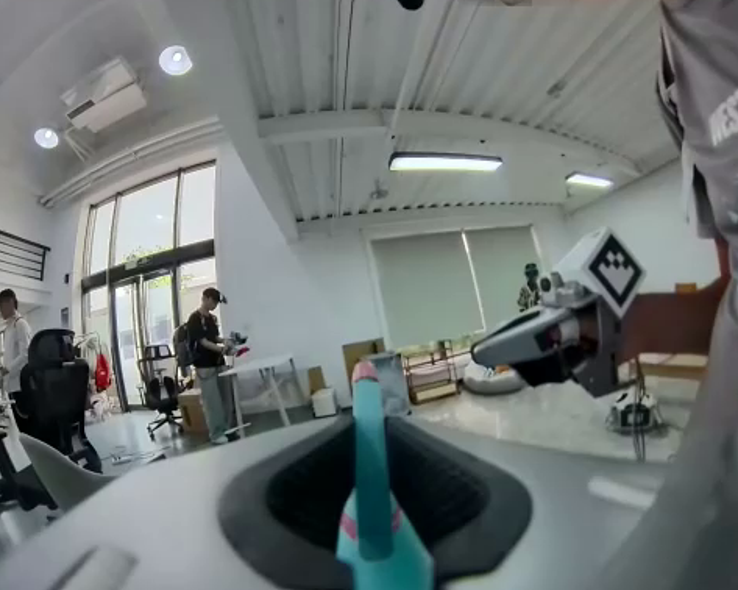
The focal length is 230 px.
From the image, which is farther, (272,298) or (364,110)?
(272,298)

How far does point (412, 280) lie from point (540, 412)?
8.439ft

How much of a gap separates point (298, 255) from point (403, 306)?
1.813m

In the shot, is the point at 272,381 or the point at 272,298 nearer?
the point at 272,381

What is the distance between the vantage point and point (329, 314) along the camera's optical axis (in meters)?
3.437

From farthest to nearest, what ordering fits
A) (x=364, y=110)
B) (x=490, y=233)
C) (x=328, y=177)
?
(x=490, y=233)
(x=328, y=177)
(x=364, y=110)

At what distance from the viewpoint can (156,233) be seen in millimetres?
3449

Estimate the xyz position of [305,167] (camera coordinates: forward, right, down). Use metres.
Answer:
(2.294, -0.675, -1.358)

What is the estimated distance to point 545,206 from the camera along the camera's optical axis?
4485 mm

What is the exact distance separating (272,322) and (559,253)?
19.304ft

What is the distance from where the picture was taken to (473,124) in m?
1.824

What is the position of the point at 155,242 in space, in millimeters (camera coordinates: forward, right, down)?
(3423, -3947, -998)

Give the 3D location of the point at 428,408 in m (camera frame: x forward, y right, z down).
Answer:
(2.865, 0.783, 1.486)

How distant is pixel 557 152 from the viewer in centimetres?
247.6

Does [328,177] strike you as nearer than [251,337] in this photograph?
Yes

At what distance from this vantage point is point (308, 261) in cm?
348.9

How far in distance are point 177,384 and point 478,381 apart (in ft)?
13.272

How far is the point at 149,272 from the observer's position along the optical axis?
3.315 meters

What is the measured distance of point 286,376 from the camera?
301.2 cm

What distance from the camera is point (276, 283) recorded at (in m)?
3.364

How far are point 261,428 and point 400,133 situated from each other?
331.4 centimetres

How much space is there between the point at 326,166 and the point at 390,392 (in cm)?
278.6

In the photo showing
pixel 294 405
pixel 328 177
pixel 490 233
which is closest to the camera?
pixel 328 177
